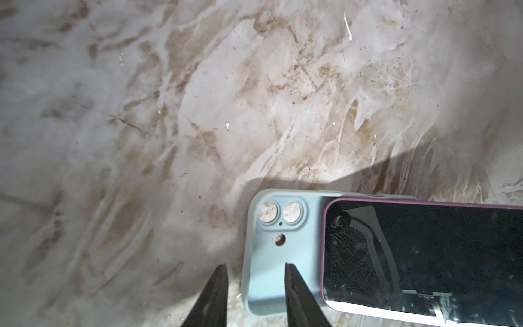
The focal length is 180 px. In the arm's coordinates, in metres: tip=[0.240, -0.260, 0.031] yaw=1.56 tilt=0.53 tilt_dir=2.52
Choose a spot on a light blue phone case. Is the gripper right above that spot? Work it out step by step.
Light blue phone case: at (265, 257)
Spot straight below the gripper: (244, 258)
Offset right in the picture ~ 0.015 m
Offset up in the picture ~ -0.002 m
Picture right, in the arm's axes = (cos(yaw), sin(yaw)) = (cos(1.56), sin(1.56)) = (0.011, 1.000)
Picture up, in the arm's axes = (-sin(yaw), cos(yaw)) = (-1.000, 0.011)
Move = offset right * picture right + offset up * picture up = 0.015 * (0.011, 1.000) + (-0.002) * (-1.000, 0.011) = (0.002, 0.015) m
New position = tip + move = (0.240, -0.260) + (0.002, 0.015) = (0.242, -0.245) m
Distance to move = sqrt(0.002**2 + 0.015**2) = 0.015 m
Lined up (within 0.02 m)? 0.015 < 0.02, so yes
